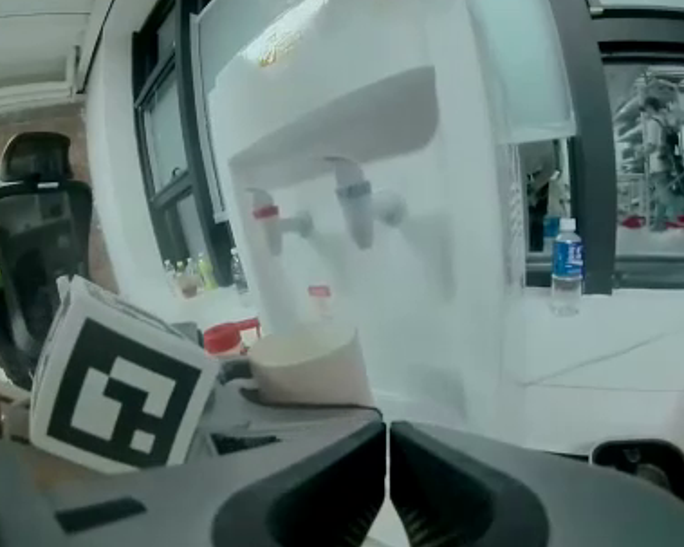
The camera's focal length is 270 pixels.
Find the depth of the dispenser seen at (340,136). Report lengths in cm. Its depth is about 21.2 centimeters.
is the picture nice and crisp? no, it's a bit soft and hazy, with washed-out whites.
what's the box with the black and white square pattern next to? it's next to a pale cup, just to the cup's left.
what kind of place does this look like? it looks like an indoor room, maybe an office, with windows and a black chair.
